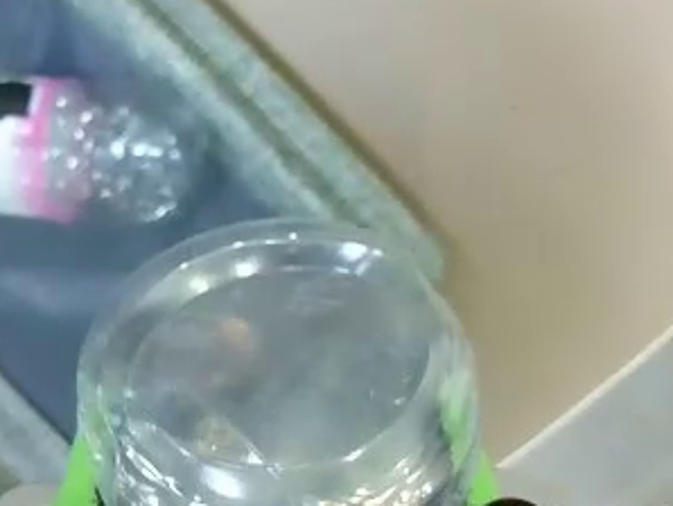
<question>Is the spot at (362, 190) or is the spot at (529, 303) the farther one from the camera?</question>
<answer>The spot at (529, 303).</answer>
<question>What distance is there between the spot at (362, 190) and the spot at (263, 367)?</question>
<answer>Approximately 19 centimeters.</answer>
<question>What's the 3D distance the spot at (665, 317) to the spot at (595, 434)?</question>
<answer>Approximately 100 centimeters.</answer>
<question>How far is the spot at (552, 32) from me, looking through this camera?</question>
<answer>Approximately 33 centimeters.</answer>
